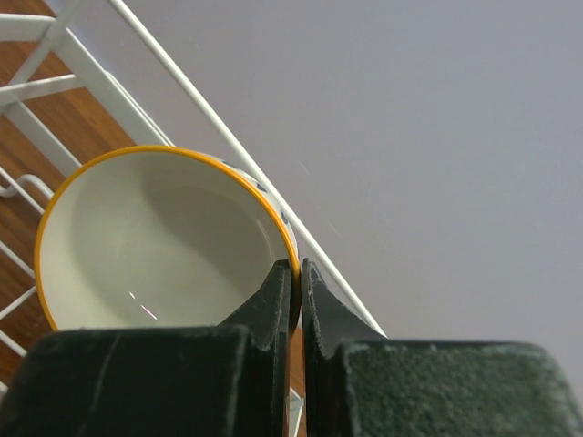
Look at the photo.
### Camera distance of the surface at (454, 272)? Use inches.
~15.1 in

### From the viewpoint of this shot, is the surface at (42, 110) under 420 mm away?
Yes

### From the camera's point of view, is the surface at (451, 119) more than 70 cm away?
No

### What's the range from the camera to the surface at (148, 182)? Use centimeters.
~15.5 cm

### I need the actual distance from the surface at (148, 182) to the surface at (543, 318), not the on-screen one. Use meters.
~0.426 m

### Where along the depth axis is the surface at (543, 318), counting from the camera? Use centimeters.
~38.9 cm

